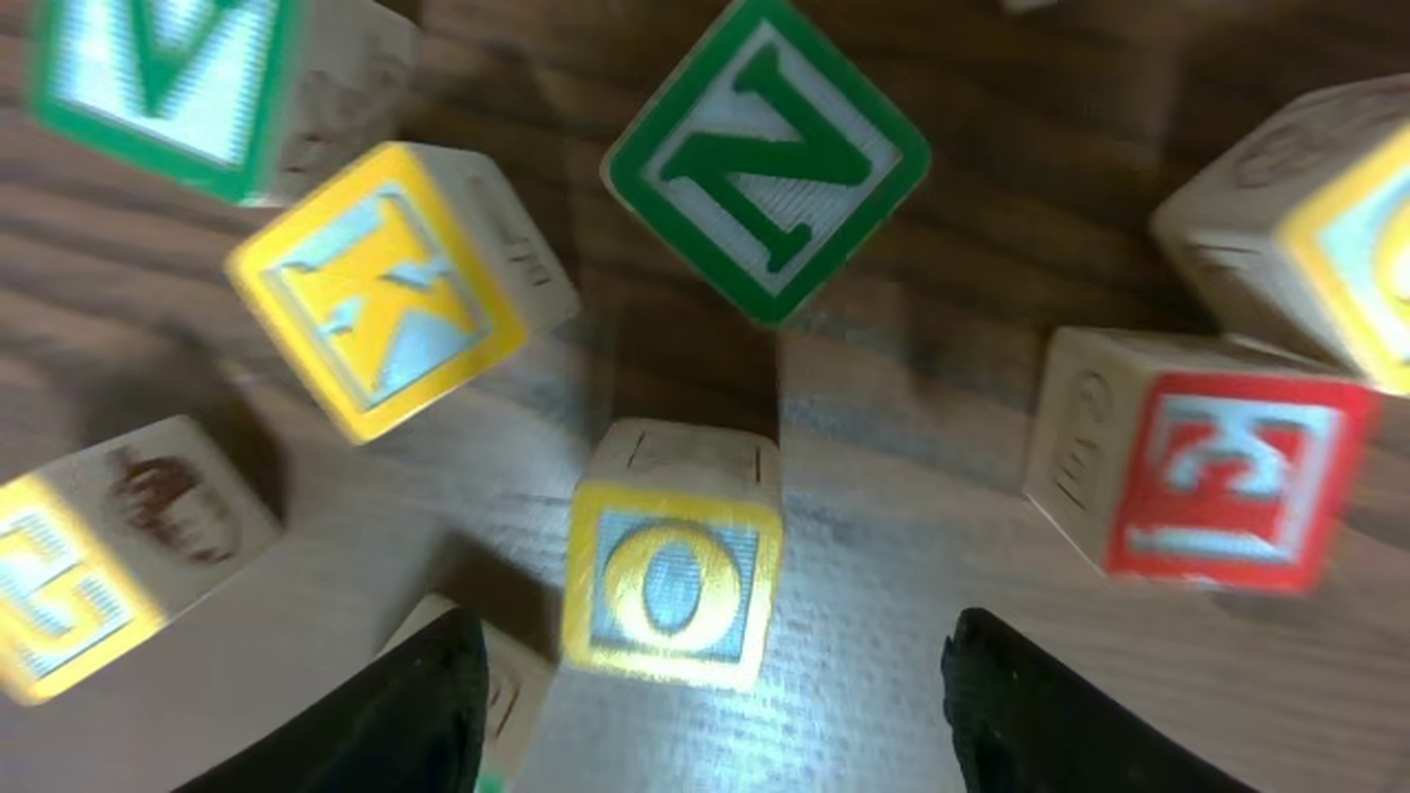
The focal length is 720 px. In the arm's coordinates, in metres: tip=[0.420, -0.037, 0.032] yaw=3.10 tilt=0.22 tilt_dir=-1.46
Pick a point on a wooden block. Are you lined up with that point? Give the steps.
Wooden block: at (677, 498)
Spot straight below the gripper: (705, 618)
Error right in the picture ≈ -0.005 m
Error up in the picture ≈ 0.018 m
Picture right, in the arm's axes = (cos(yaw), sin(yaw)) = (cos(3.10), sin(3.10)) = (-0.999, 0.042)
Picture up, in the arm's axes = (-sin(yaw), cos(yaw)) = (-0.042, -0.999)
Move = error right × picture right + error up × picture up = -0.005 × (-0.999, 0.042) + 0.018 × (-0.042, -0.999) = (0.004, -0.018) m
Goal = tip + move = (0.420, -0.037) + (0.004, -0.018) = (0.424, -0.055) m
Length of the move = √(0.004² + (-0.018)²) = 0.018 m
Lined up (within 0.02 m)? 0.018 < 0.02, so yes
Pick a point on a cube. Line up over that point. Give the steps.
Cube: at (399, 278)
Spot straight below the gripper: (705, 618)
Error right in the picture ≈ -0.040 m
Error up in the picture ≈ 0.047 m
Picture right, in the arm's axes = (cos(yaw), sin(yaw)) = (cos(3.10), sin(3.10)) = (-0.999, 0.042)
Picture up, in the arm's axes = (-sin(yaw), cos(yaw)) = (-0.042, -0.999)
Move = error right × picture right + error up × picture up = -0.040 × (-0.999, 0.042) + 0.047 × (-0.042, -0.999) = (0.038, -0.049) m
Goal = tip + move = (0.420, -0.037) + (0.038, -0.049) = (0.458, -0.086) m
Length of the move = √(0.038² + (-0.049)²) = 0.062 m
Lined up to begin with (within 0.02 m)? 0.062 ≥ 0.02, so no
